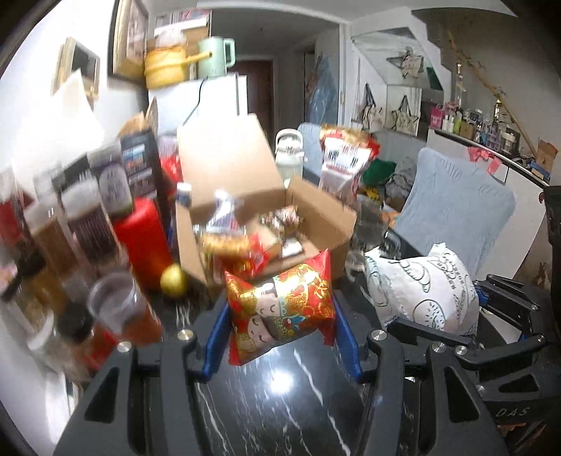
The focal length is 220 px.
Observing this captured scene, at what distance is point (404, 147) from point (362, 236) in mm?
2251

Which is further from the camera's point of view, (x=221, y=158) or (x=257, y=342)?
(x=221, y=158)

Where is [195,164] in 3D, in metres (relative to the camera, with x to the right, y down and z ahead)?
(-0.197, -0.171, 0.459)

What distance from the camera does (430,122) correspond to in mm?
1292

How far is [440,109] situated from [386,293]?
1.983 meters

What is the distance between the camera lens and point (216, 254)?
0.339 meters

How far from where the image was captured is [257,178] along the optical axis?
0.495 meters

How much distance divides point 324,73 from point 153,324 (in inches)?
100.61

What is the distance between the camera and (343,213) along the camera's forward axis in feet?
1.177

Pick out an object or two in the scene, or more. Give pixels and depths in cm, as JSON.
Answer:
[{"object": "red canister", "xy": [140, 235], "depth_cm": 29.0}, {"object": "open cardboard box", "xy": [337, 214], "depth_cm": 37.2}, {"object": "yellow round fruit", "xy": [174, 281], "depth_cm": 31.8}, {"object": "black marble table", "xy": [281, 403], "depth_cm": 20.5}]

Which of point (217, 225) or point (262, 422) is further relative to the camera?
point (217, 225)

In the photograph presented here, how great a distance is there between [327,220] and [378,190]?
2.066 metres

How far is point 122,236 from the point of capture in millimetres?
266

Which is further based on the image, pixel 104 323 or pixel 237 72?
pixel 237 72

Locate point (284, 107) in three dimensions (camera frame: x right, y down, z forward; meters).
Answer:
(0.089, -2.228, 3.239)

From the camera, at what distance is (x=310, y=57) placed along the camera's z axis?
2.294 metres

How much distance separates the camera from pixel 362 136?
17.89 inches

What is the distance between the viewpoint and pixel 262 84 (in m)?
3.190
